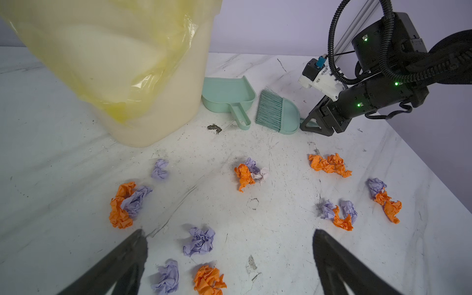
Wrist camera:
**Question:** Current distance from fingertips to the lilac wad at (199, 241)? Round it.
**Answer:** about 17cm

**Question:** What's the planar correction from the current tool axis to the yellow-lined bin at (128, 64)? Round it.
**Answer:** left by 10cm, then up by 8cm

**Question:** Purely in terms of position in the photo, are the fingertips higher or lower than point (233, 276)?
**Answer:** higher

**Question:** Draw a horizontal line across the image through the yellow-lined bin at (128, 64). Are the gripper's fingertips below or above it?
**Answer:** below

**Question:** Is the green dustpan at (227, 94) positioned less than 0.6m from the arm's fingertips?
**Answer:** yes

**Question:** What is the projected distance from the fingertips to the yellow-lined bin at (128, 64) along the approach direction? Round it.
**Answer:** about 12cm

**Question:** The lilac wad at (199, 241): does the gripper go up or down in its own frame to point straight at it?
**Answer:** down

